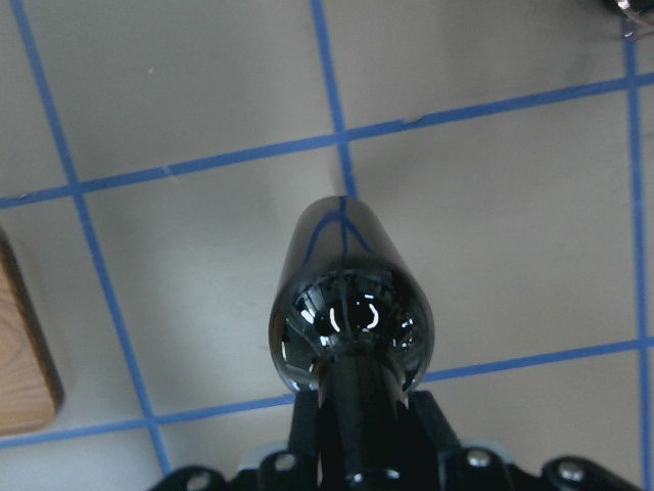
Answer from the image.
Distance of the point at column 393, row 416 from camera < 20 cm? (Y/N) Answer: Y
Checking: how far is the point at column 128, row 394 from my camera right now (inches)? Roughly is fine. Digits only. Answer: 18
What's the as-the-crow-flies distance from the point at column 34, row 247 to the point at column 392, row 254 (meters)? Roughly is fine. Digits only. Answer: 0.35
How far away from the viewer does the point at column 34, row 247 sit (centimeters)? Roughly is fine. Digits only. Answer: 42
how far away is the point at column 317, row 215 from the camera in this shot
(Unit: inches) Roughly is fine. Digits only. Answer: 11
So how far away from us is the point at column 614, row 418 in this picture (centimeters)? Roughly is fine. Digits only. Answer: 44
